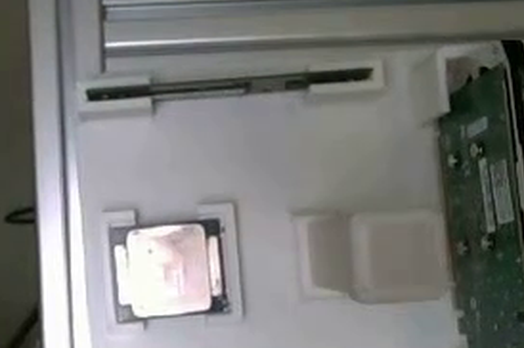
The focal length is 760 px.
How wide is the square silver processor chip, for grasping purposes (cm)? No need to be exact. Just the number. 5
